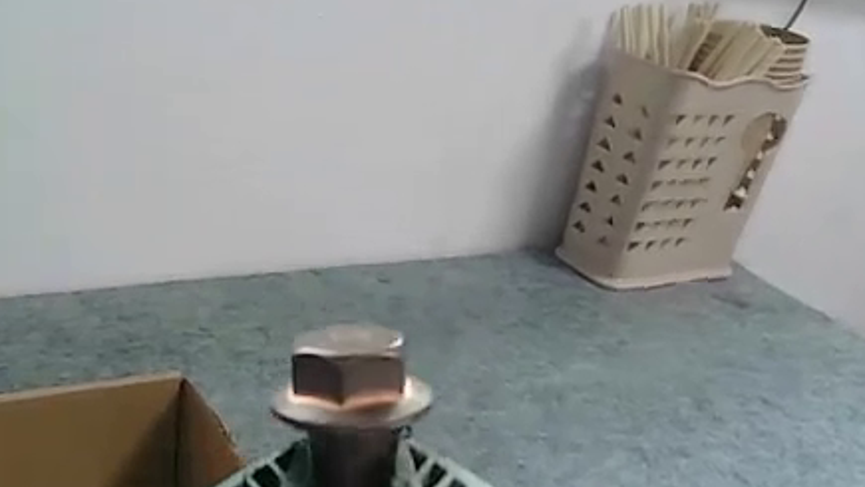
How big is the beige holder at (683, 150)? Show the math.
True size ≈ 15.7 cm
Edge pixels: (652, 285), (703, 79)
Apparent size = √((703 - 652)² + (285 - 79)²) = 212 px
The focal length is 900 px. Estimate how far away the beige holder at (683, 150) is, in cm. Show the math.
Distance = focal length × true size / apparent size = 900 × 15.7 / 212 = 66.7 cm
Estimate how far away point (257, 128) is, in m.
0.524
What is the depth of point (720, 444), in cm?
49.7
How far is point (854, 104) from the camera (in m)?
0.805
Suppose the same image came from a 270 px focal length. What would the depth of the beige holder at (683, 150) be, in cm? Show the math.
Distance = focal length × true size / apparent size = 270 × 15.7 / 212 = 20.0 cm
